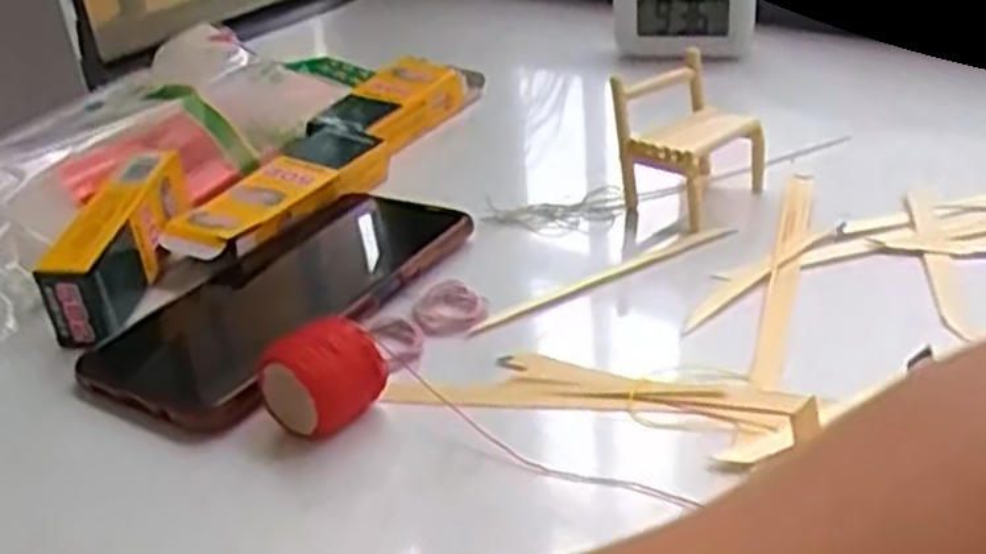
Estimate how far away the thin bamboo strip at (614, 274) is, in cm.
42.7
